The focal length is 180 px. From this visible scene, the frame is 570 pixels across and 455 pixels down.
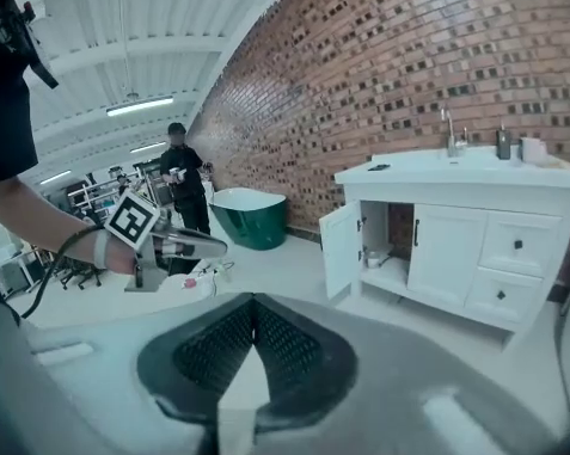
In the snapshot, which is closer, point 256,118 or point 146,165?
point 256,118

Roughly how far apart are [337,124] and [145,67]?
2.919 metres

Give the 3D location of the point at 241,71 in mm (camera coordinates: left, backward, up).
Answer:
(459, -1663, 1877)

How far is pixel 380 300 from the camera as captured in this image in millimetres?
1096

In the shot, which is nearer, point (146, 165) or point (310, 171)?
point (310, 171)

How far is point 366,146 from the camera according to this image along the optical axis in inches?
45.75

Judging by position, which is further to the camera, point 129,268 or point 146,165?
point 146,165

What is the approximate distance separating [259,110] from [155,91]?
251.9cm

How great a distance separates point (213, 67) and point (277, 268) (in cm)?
328.9

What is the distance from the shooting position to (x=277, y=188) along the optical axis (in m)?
2.155

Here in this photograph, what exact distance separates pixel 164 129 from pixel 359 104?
17.608 feet

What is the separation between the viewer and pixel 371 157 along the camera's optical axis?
1.173 m

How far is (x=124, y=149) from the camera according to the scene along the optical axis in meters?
3.879

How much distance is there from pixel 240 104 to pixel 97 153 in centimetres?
518.5

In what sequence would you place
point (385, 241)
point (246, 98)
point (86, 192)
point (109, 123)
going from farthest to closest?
point (86, 192) > point (109, 123) > point (246, 98) > point (385, 241)

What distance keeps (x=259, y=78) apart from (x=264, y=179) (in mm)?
1225

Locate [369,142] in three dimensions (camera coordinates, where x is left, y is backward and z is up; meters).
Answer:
(-0.599, -1.131, 0.564)

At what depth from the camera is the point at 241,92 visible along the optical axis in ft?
6.053

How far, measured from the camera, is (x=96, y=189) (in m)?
3.740

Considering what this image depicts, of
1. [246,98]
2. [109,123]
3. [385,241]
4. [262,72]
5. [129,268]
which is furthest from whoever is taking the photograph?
[109,123]

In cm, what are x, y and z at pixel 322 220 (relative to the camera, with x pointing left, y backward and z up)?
(-15.6, -76.3, 2.9)

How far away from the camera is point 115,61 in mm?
1137

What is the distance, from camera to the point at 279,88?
4.752 ft
